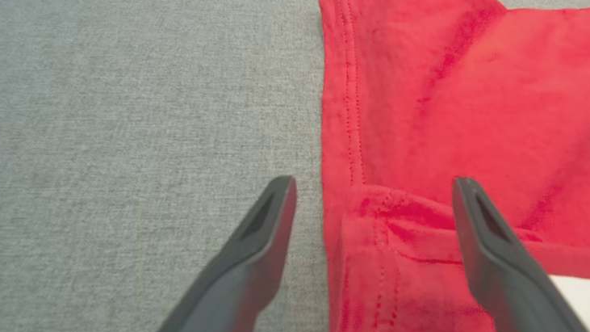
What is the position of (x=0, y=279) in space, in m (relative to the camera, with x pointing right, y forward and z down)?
(-0.095, 0.142, 0.037)

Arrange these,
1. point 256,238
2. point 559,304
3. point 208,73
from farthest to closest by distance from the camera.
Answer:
point 208,73 → point 256,238 → point 559,304

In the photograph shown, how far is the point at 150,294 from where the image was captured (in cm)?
13.8

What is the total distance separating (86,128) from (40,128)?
19 millimetres

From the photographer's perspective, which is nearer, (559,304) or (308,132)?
(559,304)

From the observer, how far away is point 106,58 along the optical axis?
0.702ft

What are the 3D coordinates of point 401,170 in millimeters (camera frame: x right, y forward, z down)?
(43, 155, 1)

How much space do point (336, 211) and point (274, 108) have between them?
0.064 meters

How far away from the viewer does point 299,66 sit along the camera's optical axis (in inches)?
8.15

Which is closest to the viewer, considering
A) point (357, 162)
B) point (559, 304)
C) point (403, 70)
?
point (559, 304)

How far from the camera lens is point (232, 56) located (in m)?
0.213

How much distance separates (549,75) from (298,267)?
16.7 cm

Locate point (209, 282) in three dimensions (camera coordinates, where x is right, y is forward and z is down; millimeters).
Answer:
(-15, 76, 21)

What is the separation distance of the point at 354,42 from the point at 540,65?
4.03 inches

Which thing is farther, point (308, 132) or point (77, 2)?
point (77, 2)

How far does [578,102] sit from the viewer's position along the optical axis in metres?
0.177

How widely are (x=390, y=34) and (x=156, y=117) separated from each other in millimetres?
117

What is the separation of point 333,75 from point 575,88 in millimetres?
126

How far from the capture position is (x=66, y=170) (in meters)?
0.168

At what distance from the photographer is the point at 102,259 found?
0.145 m

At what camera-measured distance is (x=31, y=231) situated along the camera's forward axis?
15.2cm

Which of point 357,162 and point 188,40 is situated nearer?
point 357,162

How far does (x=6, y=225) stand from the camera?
0.154 m
